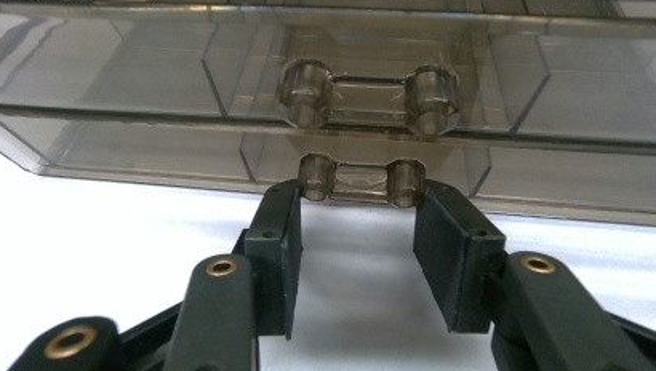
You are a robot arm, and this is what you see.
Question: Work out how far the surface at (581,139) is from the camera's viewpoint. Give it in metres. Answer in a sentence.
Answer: In camera coordinates, the surface at (581,139) has a depth of 0.075 m.

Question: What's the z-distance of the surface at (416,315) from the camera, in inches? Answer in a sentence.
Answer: The surface at (416,315) has a depth from the camera of 3.9 in.

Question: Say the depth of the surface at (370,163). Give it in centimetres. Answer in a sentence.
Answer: The camera sees the surface at (370,163) at a depth of 8.6 cm.

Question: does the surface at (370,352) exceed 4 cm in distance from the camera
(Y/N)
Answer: Y

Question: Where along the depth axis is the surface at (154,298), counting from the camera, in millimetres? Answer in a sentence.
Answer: The surface at (154,298) has a depth from the camera of 103 mm.

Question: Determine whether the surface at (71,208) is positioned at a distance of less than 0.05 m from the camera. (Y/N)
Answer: N

